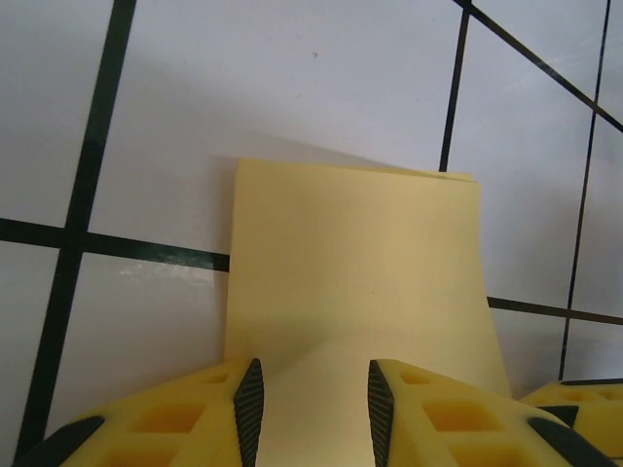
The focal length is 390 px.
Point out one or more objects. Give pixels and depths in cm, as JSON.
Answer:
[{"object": "flat paper", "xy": [356, 262], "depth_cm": 10.8}]

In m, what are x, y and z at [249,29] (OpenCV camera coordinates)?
(-0.014, -0.049, 0.091)

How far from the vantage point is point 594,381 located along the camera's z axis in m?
0.148

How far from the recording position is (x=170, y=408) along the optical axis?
0.071m

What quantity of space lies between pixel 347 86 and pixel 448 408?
3.28 inches

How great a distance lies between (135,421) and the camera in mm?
65

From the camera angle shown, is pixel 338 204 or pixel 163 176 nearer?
pixel 163 176

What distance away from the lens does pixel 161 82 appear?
0.267 ft

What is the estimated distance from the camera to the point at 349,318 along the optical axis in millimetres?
108

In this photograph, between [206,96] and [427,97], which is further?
[427,97]

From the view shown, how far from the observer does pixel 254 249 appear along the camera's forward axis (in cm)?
9.3

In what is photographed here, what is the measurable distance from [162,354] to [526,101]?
0.523 feet

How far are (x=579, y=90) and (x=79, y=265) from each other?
0.210 metres

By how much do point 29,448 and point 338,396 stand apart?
0.231ft

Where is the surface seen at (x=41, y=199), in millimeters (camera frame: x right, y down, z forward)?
(-50, -7, 71)

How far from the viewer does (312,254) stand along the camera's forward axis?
0.329ft

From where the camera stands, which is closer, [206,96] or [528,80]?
[206,96]

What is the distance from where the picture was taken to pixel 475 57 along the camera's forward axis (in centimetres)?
13.6
